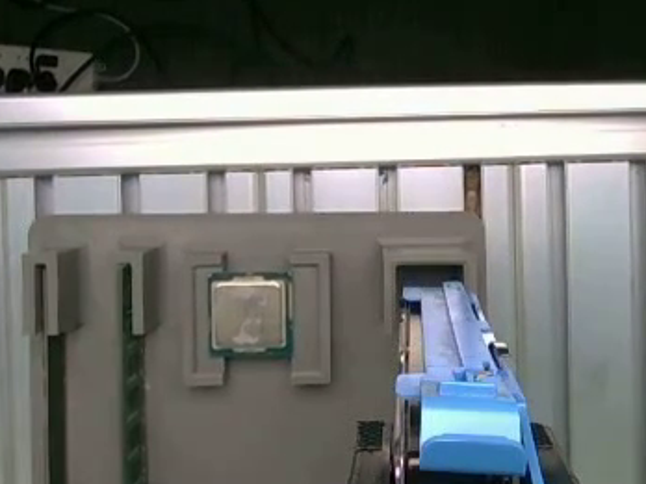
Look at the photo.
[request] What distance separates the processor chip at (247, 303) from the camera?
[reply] 0.322m
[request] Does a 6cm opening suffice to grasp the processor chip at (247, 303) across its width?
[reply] yes
